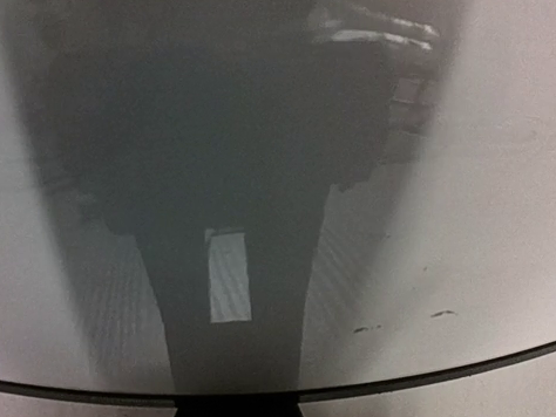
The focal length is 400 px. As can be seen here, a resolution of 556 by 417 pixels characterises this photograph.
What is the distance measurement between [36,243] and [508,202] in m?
0.08

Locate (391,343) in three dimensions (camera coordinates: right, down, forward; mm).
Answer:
(26, 30, 86)

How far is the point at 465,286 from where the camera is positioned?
7.8 centimetres

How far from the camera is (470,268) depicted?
75 mm

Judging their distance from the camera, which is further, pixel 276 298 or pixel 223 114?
pixel 276 298

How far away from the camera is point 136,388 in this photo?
8.8 centimetres

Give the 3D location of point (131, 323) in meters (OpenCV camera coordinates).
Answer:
(-0.028, 0.023, 0.073)

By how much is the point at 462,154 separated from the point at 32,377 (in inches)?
4.39

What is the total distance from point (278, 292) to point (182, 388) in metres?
0.04

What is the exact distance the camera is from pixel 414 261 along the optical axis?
7.2 centimetres

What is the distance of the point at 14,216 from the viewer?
57mm

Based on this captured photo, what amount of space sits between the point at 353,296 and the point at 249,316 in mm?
20

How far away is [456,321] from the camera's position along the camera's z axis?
0.09 meters

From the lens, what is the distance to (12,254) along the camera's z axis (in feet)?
0.20

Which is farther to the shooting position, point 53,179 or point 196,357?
point 196,357

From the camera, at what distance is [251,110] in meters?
0.05

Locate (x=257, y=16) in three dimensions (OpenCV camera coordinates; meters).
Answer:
(-0.002, -0.023, 0.045)

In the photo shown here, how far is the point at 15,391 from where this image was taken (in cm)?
9.3

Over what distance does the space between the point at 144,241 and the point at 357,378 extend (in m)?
0.06

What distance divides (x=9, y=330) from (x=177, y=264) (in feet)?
0.16
